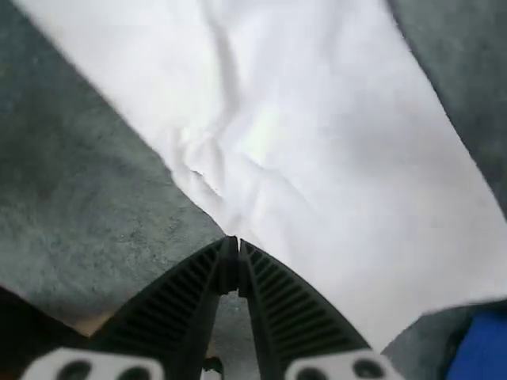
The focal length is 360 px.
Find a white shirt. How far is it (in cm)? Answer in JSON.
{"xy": [333, 158], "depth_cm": 21.3}
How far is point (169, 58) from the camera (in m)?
0.188
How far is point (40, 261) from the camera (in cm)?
24.2
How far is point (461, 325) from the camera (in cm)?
26.4
